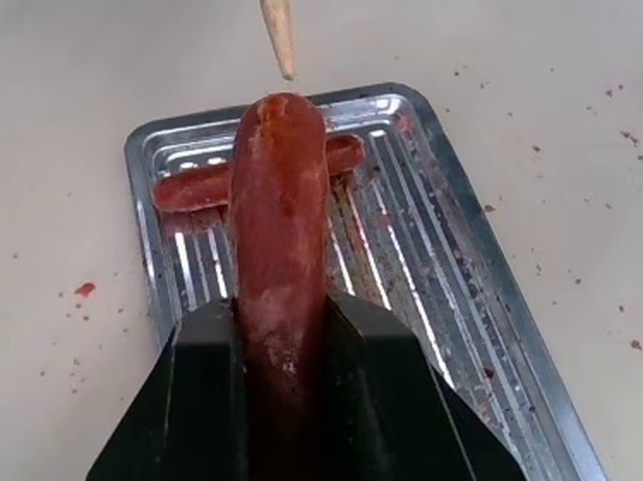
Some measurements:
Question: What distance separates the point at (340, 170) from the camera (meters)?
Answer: The camera is 0.280 m from the point at (340, 170).

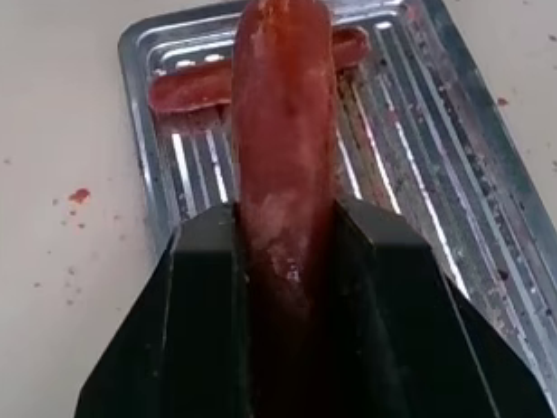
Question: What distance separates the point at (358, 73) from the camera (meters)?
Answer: The camera is 0.283 m from the point at (358, 73).

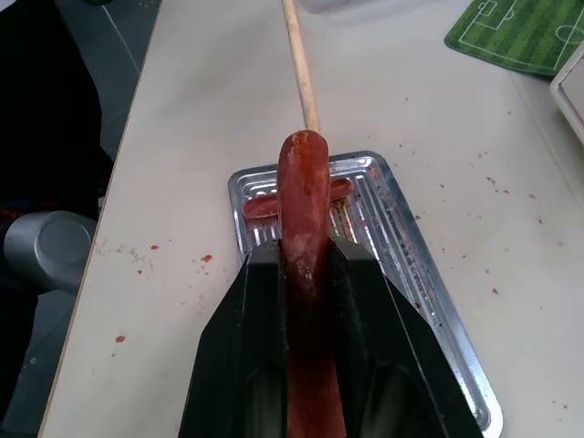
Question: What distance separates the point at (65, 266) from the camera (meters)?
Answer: The camera is 0.400 m from the point at (65, 266).

